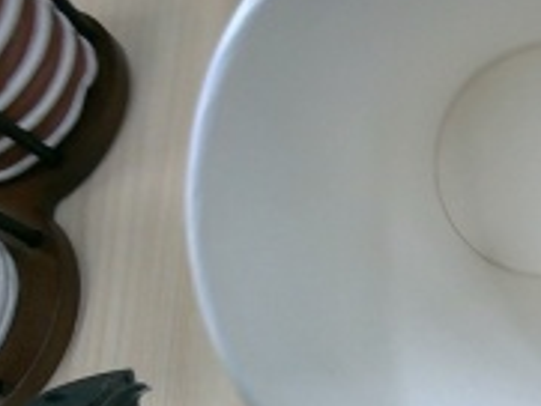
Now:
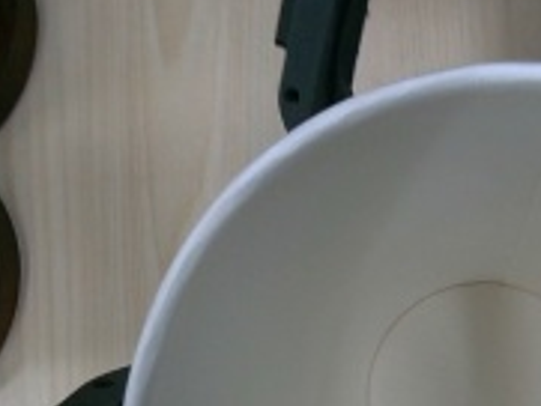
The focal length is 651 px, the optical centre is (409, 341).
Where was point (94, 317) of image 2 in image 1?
[140, 354]
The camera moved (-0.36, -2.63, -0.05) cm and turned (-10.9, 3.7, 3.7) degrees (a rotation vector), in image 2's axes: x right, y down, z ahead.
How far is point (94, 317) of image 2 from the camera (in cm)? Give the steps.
Match in image 1: (140, 354)
Lens distortion: small
Corrected for the turn = (140, 354) rotated by (10.9, -3.7, -3.7) degrees = (83, 247)
Disparity in y = 247 − 317 = -70 px
Pixels from centre = 247 − 341 = -94 px
Depth = (focal length × move down − pixels from centre × move ahead) / disparity = (651 × (-2.63) − (-94) × (-0.05)) / (-70) = (-1712.13 − 4.7) / (-70) = -1716.83 / (-70) = 24.5 cm
